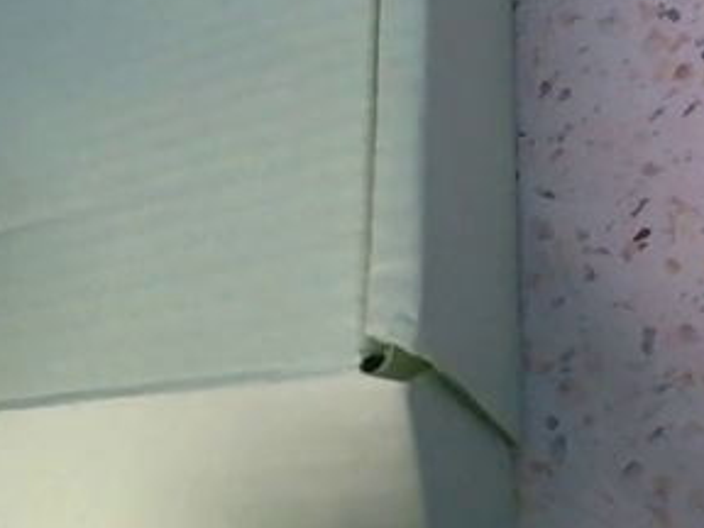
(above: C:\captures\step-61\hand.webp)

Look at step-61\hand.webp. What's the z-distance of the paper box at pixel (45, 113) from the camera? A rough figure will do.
It's roughly 13 cm from the lens.
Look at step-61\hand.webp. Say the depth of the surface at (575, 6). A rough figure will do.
That's 15 cm.
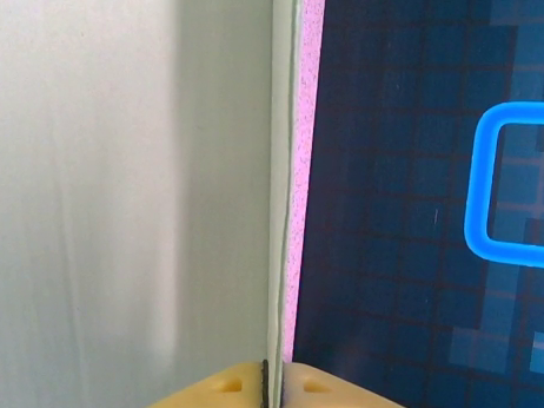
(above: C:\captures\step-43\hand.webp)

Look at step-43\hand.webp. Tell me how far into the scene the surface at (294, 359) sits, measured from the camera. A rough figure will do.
Depth: 45 cm.
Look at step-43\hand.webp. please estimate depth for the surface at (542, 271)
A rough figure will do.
38 cm.
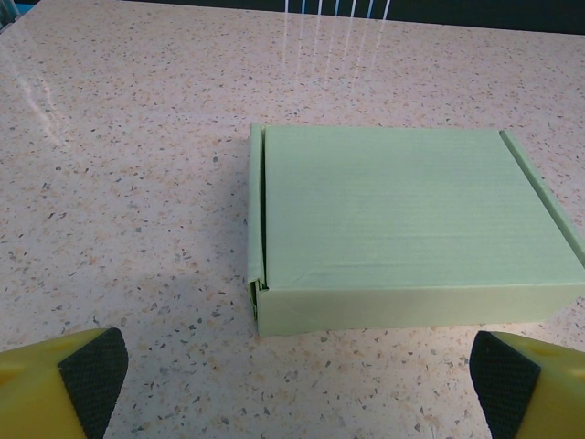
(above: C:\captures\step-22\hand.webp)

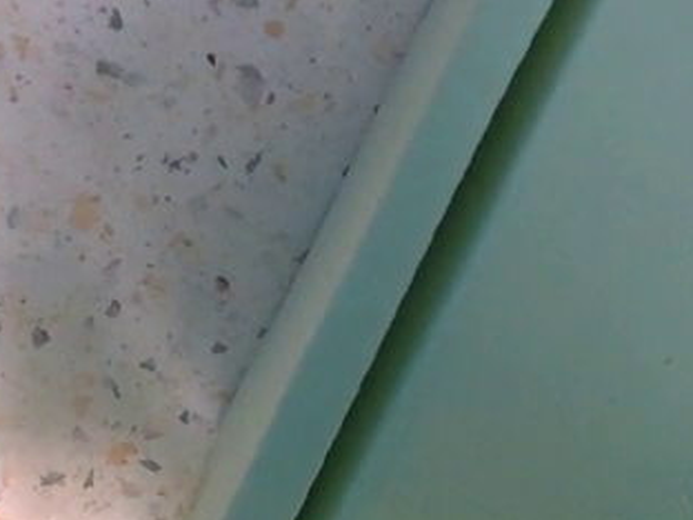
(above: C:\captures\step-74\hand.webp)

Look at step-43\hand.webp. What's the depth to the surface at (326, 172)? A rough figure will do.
Roughly 43 cm from the viewpoint.
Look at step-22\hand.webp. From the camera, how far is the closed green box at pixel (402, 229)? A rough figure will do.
Depth: 16 cm.
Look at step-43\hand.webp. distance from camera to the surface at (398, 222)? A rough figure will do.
I'd estimate 41 cm.
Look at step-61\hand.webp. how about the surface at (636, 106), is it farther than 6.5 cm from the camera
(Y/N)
Y
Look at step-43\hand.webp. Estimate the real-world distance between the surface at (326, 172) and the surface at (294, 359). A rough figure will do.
The distance is about 18 cm.
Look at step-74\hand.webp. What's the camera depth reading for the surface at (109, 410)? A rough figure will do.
11 cm, roughly.
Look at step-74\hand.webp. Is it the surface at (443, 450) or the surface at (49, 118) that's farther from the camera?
The surface at (49, 118) is further.
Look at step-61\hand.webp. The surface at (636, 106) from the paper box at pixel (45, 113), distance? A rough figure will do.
8 cm
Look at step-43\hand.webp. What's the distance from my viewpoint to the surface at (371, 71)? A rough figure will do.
42 cm, roughly.
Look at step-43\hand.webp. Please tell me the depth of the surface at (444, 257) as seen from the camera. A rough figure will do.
40 cm.
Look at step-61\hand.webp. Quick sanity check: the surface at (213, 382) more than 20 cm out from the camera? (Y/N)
N
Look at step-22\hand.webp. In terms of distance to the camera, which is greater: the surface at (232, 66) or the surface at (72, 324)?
It's the surface at (232, 66).
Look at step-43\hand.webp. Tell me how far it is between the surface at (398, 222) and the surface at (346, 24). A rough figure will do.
Just about 19 cm.
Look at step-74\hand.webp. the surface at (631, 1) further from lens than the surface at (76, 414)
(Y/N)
N
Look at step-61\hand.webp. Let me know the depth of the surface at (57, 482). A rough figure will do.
11 cm from the camera.
